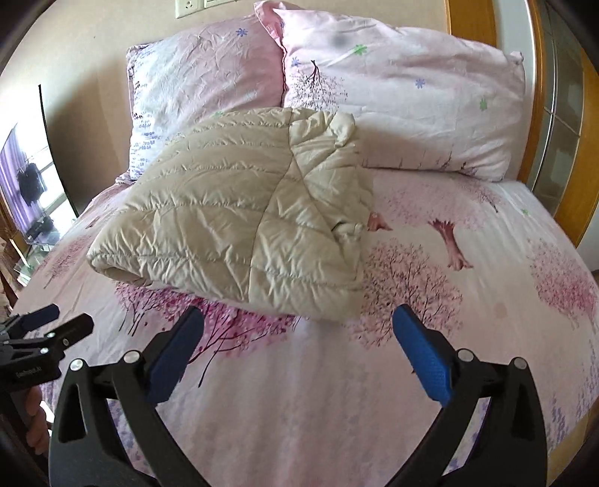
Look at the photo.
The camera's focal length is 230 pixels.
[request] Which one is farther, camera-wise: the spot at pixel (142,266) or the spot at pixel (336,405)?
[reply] the spot at pixel (142,266)
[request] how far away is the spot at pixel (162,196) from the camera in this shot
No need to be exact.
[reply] 188mm
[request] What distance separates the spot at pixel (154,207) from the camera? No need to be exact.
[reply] 185mm
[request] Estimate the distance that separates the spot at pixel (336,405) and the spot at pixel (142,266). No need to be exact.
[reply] 189mm
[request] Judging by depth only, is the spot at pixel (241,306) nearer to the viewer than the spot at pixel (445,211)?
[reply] yes
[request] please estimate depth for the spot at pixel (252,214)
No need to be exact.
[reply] 184mm
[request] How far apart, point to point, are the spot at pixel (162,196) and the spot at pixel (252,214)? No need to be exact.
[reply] 94mm
